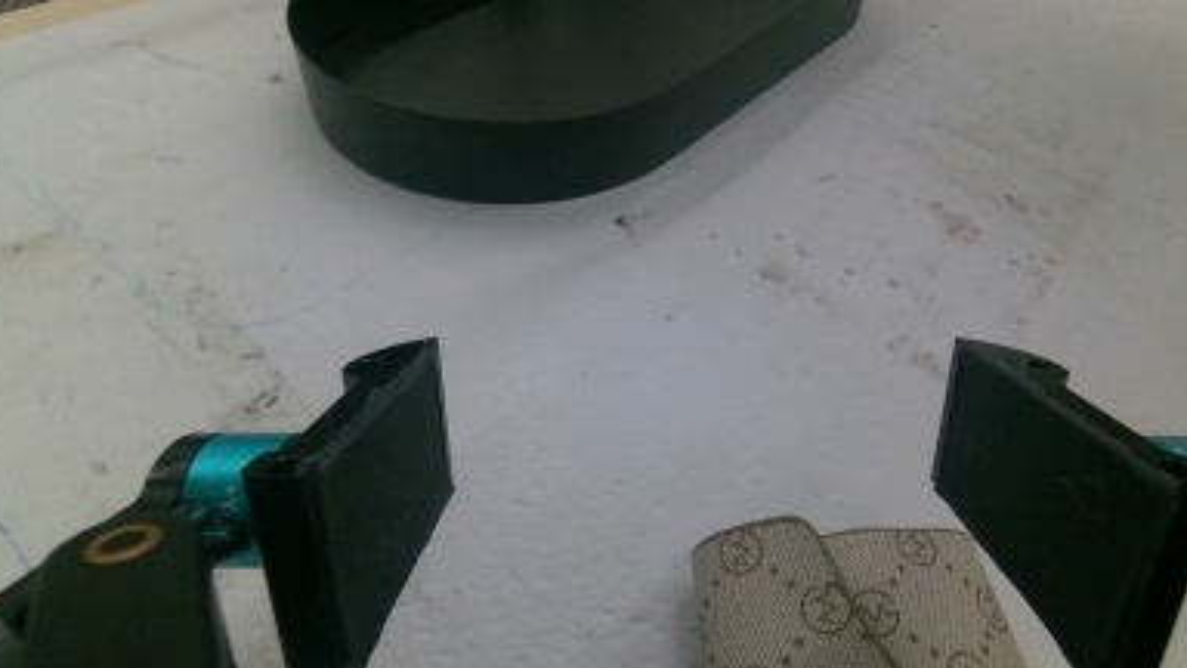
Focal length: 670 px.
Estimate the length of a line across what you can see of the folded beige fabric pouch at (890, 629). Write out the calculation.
Actual span: about 5.7 cm
Opposite edges: (700, 629), (1009, 629)
Apparent span = 1009 - 700 = 309 px
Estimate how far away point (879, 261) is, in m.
0.221
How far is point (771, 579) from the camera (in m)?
0.118
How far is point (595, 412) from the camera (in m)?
0.172
